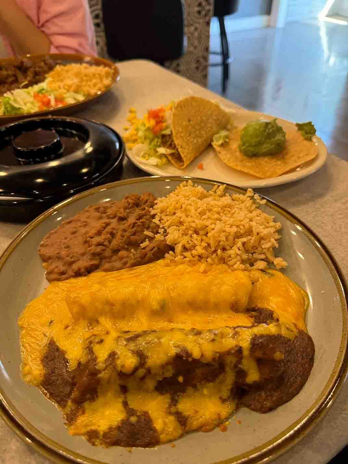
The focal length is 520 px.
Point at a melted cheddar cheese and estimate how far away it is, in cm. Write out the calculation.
Position in the image: (174, 333)
Opposite edges: (23, 356), (304, 319)
Apparent size = √((304 − 23)² + (356 − 319)²) = 283 px
Real size ≈ 23.6 cm
Depth = focal length × real size / apparent size = 520 × 23.6 / 283 = 43.4 cm
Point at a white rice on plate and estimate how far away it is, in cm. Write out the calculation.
Position in the image: (217, 227)
Opposite edges: (151, 211), (277, 244)
Apparent size = √((277 − 151)² + (244 − 211)²) = 130 px
Real size ≈ 12.6 cm
Depth = focal length × real size / apparent size = 520 × 12.6 / 130 = 50.4 cm
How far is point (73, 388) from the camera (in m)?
0.409
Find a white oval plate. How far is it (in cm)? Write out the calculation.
Position in the image: (229, 173)
Opposite edges: (133, 163), (327, 153)
Apparent size = √((327 − 133)² + (163 − 153)²) = 194 px
Real size ≈ 23.6 cm
Depth = focal length × real size / apparent size = 520 × 23.6 / 194 = 63.3 cm
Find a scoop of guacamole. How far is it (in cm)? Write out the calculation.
Position in the image: (262, 138)
Opposite edges: (239, 143), (285, 134)
Apparent size = √((285 − 239)² + (143 − 134)²) = 47 px
Real size ≈ 5.7 cm
Depth = focal length × real size / apparent size = 520 × 5.7 / 47 = 63.1 cm
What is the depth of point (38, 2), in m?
0.905
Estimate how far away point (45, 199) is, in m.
0.535
